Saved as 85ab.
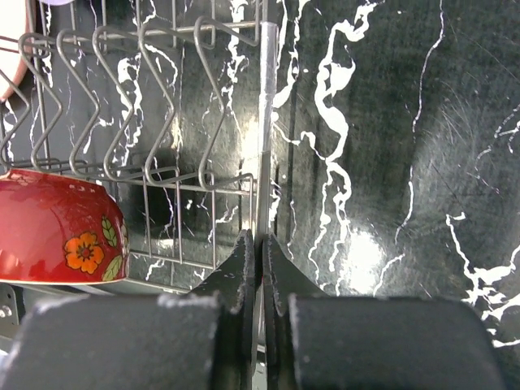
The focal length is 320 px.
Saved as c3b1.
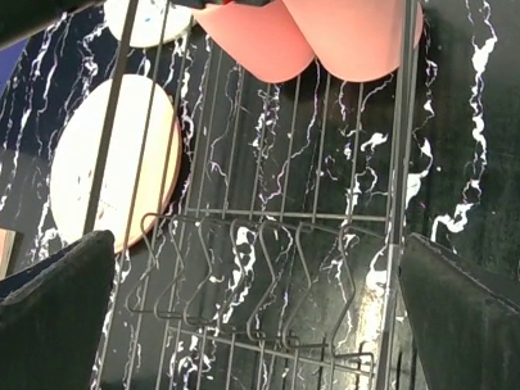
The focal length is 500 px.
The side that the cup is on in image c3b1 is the right.
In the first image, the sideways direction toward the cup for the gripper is left.
